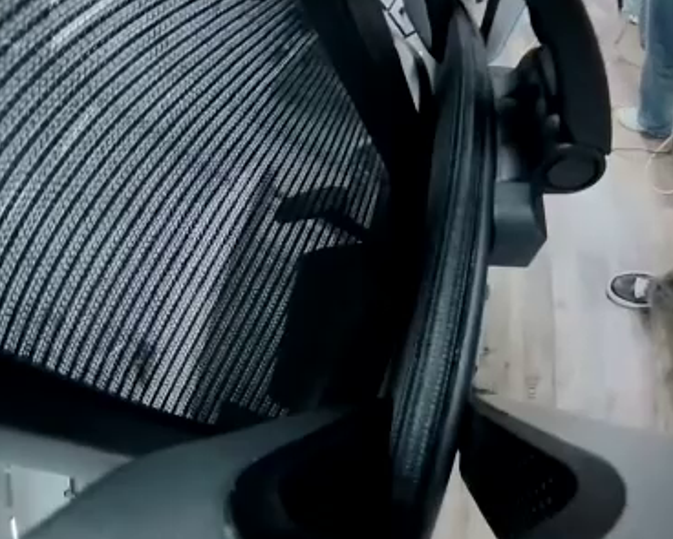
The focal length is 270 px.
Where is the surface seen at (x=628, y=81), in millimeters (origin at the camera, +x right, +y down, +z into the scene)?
(1197, -871, 619)

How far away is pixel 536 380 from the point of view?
2.127 feet

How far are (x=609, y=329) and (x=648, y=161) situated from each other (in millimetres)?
654

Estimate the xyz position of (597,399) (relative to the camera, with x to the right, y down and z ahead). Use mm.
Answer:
(689, 378, 495)

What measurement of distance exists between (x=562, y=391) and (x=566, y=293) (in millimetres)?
314

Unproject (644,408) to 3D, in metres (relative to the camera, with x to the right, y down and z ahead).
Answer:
(0.773, 0.389, 0.384)

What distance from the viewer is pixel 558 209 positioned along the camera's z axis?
0.758 metres

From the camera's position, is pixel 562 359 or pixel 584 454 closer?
pixel 584 454

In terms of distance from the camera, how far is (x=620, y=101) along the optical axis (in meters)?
0.638

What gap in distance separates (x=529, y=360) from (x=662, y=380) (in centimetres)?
40.4

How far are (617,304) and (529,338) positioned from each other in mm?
299

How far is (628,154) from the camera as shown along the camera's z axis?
59.3 cm

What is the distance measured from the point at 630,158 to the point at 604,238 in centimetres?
36.6

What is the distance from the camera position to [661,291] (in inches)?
17.06

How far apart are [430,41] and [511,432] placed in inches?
9.14

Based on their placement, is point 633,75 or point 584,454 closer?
point 584,454

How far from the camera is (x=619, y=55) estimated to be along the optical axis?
26.08 inches

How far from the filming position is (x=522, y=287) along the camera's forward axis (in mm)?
785

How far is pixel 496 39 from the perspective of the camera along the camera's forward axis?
0.431 ft

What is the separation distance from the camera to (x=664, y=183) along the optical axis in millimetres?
473
